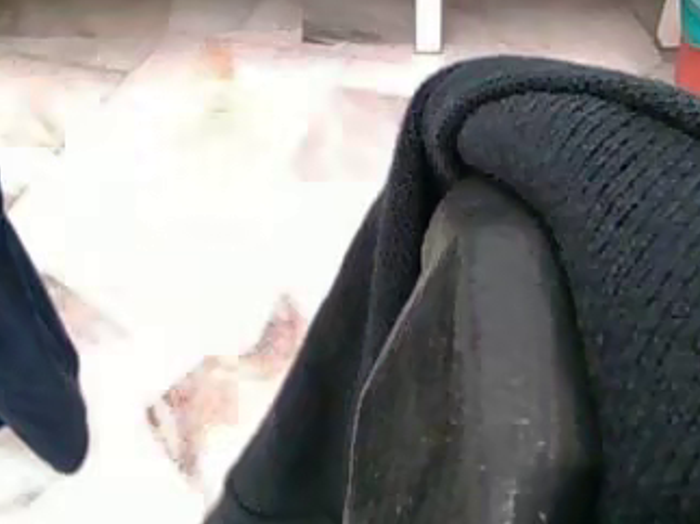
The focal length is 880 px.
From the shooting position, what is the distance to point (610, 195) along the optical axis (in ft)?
0.210

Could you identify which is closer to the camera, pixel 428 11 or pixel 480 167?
pixel 480 167

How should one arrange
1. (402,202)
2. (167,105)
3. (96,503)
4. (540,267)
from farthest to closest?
(167,105) → (96,503) → (402,202) → (540,267)

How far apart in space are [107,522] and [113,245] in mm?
353

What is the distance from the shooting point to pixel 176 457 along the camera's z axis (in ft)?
2.932

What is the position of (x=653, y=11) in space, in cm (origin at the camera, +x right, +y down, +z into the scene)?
(49.5, -40.9, 137.1)

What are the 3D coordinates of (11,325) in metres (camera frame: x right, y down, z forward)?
(-0.232, 0.043, 0.624)

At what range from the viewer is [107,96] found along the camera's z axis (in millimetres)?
1271

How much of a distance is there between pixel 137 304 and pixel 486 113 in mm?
974

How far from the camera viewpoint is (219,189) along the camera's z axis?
1.135 metres

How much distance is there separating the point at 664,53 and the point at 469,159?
1340mm

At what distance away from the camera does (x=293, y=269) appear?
1042mm

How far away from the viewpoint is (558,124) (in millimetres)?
73

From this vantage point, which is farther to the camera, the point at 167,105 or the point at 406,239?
the point at 167,105

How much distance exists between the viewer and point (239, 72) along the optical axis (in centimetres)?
129.4

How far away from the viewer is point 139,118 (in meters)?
1.235

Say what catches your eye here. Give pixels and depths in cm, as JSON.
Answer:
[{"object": "black knitted garment", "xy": [694, 323], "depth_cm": 5.9}]
